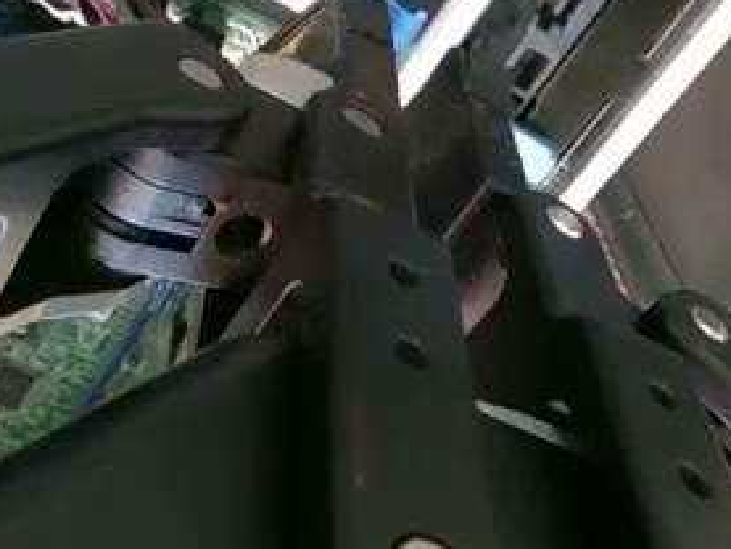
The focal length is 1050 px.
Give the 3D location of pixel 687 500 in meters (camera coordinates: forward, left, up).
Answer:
(0.084, -0.025, -0.017)

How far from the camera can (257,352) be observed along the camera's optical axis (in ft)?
0.283

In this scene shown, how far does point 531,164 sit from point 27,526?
0.146m

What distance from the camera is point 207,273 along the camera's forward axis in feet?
0.365

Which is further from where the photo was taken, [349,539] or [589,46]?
[589,46]

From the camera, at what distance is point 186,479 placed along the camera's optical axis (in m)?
0.072

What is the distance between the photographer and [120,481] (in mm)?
70

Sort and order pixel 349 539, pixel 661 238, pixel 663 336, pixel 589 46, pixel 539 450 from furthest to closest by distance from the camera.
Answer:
pixel 661 238 > pixel 589 46 > pixel 663 336 > pixel 539 450 > pixel 349 539

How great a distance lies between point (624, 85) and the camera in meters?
0.195

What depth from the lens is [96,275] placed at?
107 millimetres

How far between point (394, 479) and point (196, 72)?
5.4cm

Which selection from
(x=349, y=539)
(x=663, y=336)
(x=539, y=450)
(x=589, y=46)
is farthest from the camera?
(x=589, y=46)

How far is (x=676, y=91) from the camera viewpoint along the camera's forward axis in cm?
19.4

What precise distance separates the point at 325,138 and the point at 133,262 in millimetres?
24

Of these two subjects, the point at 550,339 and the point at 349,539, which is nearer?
the point at 349,539

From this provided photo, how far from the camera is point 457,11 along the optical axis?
0.624 ft

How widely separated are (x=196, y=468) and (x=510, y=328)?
0.153 feet

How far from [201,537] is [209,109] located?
48mm

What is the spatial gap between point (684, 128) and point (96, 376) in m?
0.237

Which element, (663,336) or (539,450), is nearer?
(539,450)

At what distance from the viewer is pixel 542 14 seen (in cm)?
18.6

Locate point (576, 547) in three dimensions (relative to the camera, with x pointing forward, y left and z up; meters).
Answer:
(0.084, -0.016, -0.021)

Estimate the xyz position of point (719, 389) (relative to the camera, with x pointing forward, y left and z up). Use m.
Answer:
(0.112, -0.036, -0.012)
